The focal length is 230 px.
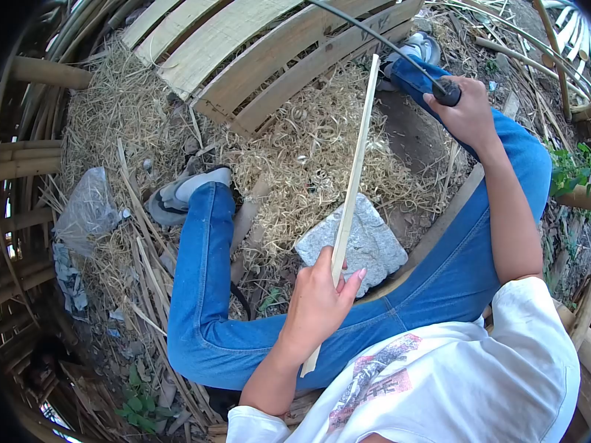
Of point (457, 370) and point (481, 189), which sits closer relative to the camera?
point (457, 370)

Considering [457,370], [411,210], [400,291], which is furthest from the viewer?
[411,210]

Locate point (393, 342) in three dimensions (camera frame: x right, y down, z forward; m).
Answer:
(0.145, 0.181, 0.282)

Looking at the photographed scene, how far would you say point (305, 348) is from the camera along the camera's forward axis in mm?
248

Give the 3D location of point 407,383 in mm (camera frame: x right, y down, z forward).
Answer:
(124, 184, 185)

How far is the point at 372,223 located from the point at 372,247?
5.5cm

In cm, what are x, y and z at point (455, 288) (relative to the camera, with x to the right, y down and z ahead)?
(27.4, 11.4, 30.8)

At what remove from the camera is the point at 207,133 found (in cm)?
60.8

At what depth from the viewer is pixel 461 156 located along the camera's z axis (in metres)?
0.503

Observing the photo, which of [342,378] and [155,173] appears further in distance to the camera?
[155,173]

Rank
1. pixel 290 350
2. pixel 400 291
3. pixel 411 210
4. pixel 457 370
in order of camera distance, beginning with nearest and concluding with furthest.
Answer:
pixel 457 370 < pixel 290 350 < pixel 400 291 < pixel 411 210

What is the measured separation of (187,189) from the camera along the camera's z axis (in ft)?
1.749

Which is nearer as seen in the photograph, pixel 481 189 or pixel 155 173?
pixel 481 189

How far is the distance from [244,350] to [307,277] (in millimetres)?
192

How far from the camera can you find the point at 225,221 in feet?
1.664

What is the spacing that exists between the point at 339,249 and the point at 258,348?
22.1 centimetres

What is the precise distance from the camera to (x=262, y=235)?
0.564 metres

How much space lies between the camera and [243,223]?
568 mm

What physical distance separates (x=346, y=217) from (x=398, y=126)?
0.407m

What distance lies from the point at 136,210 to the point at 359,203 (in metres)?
0.735

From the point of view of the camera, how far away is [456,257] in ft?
1.015

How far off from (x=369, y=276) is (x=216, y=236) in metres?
0.349

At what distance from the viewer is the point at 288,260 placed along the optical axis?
0.598 meters
